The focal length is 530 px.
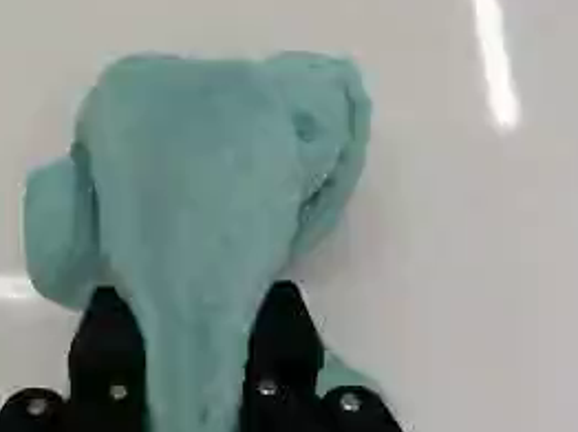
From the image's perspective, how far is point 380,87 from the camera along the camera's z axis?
0.942 feet

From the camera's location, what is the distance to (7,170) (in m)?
0.247

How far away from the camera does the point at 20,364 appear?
220 mm

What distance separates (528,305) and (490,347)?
2.7 cm

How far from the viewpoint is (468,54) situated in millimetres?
300

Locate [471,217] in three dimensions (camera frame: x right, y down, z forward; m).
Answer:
(0.083, 0.000, 0.269)

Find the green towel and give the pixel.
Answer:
(223,181)

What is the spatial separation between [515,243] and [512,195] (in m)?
0.024

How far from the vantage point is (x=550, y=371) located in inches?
9.81

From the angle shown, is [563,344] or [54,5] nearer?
[563,344]

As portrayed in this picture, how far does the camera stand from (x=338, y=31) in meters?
0.297

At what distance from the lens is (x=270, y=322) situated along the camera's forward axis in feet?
0.464

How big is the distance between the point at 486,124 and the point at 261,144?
0.179m

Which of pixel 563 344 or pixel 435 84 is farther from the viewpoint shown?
pixel 435 84

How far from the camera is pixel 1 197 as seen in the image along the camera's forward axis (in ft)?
0.796

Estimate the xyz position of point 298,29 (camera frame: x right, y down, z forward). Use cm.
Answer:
(0.5, -10.4, 29.5)

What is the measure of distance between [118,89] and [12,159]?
0.466 ft

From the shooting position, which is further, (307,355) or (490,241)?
(490,241)
